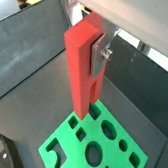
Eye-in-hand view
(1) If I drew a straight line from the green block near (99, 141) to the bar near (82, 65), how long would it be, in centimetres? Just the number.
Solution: 25.0
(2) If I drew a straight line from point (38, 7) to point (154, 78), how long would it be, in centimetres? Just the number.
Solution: 52.4
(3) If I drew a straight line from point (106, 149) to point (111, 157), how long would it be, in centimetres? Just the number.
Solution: 2.1
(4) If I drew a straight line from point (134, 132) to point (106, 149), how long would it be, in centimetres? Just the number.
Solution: 13.6
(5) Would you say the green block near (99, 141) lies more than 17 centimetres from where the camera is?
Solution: yes
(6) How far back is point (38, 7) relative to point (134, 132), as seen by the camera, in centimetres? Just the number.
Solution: 10.1
